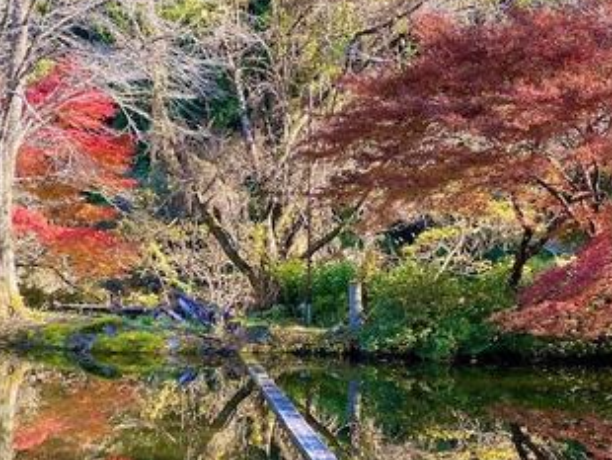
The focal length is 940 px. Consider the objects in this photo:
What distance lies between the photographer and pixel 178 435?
21.9 ft

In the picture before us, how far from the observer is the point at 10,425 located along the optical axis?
6.92 metres

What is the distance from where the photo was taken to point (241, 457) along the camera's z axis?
5915mm

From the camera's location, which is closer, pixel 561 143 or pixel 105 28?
pixel 561 143

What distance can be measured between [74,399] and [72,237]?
6.93 m

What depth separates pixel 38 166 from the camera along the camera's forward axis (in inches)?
616

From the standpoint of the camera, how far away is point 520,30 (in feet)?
31.6

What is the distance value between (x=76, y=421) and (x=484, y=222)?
739 cm

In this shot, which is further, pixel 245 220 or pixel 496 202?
pixel 245 220

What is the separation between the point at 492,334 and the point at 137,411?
514cm

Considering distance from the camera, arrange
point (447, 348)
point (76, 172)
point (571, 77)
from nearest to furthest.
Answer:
point (571, 77) → point (447, 348) → point (76, 172)

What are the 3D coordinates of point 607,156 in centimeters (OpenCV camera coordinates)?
(299, -71, 956)

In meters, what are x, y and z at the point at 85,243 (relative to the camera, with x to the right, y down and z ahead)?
(-3.53, 0.23, 15.03)

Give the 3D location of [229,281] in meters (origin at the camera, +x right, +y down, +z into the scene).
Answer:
(-1.07, 0.72, 13.16)

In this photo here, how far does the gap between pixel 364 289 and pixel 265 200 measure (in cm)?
314

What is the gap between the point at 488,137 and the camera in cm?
992

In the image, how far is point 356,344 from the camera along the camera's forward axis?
39.0ft

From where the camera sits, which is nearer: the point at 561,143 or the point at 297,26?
the point at 561,143

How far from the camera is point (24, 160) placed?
15432mm

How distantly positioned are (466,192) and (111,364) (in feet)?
15.6

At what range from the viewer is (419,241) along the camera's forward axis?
14305 millimetres

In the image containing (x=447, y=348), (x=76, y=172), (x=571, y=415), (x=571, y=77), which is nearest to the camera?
(x=571, y=415)

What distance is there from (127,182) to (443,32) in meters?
7.10
